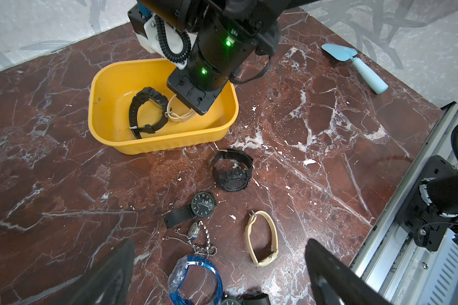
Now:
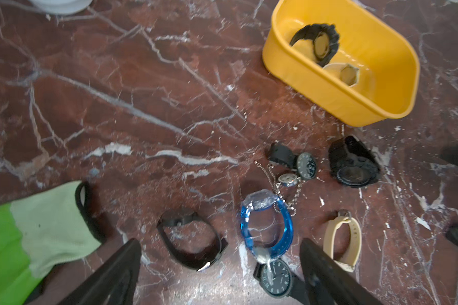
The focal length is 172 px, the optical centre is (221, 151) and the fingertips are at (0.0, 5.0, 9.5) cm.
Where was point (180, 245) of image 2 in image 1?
out of view
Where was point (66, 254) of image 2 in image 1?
out of view
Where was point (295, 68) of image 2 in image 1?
[141, 146]
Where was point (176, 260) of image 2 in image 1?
out of view
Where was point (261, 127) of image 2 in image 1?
[152, 204]
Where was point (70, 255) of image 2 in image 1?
out of view
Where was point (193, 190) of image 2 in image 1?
out of view
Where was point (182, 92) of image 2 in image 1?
[63, 240]
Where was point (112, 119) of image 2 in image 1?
out of view
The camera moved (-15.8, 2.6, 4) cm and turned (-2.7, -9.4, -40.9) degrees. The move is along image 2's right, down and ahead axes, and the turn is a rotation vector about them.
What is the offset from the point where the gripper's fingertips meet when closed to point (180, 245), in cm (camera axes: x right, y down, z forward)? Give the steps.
Match in image 1: out of view, so can't triangulate
Estimated depth ≈ 21.1 cm
Right of the camera ≈ -5.0 cm
Down from the camera ≈ 10.9 cm
From the fingertips = (right, down, depth) - fingertips = (-5.0, 10.9, 21.1) - (0.0, 5.0, 9.5) = (-5.0, 5.9, 11.6) cm
Between the fingers? no
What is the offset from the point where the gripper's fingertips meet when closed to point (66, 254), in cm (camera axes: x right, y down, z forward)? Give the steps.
Match in image 1: out of view, so can't triangulate
Estimated depth ≈ 17.6 cm
Right of the camera ≈ -15.9 cm
Down from the camera ≈ 9.9 cm
From the fingertips = (right, down, depth) - fingertips = (-15.9, 9.9, 17.6) - (0.0, 5.0, 9.5) = (-15.9, 4.9, 8.1) cm
Between the fingers? no
